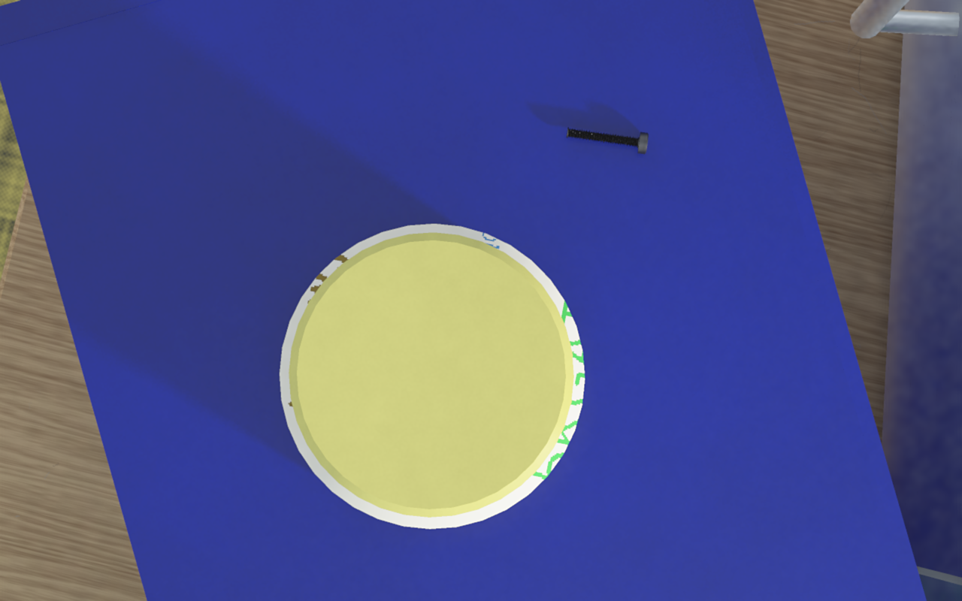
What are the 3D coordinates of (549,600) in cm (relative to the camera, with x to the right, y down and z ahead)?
(1.8, 7.8, 116.8)

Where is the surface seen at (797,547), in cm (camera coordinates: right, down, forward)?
(8.3, 6.4, 116.9)

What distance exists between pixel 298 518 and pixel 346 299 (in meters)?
0.116

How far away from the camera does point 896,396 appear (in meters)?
1.650

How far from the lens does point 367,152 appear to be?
117.2 centimetres

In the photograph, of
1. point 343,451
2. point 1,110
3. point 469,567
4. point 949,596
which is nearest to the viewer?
point 343,451

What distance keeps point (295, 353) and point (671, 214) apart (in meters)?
0.144

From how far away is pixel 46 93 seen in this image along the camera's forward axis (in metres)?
1.173

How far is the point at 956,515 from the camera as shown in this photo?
1426 millimetres

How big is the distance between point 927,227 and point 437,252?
53.0cm

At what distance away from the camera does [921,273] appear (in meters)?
1.582

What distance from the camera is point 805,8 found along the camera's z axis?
1710mm

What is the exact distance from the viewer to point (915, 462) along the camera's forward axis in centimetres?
156.7

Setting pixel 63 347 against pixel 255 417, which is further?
pixel 63 347

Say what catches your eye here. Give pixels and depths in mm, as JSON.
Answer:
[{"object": "jar", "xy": [432, 376], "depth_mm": 1068}]

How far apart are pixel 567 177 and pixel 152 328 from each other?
11.5 centimetres

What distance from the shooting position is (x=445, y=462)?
1068mm

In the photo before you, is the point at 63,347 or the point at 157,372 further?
the point at 63,347
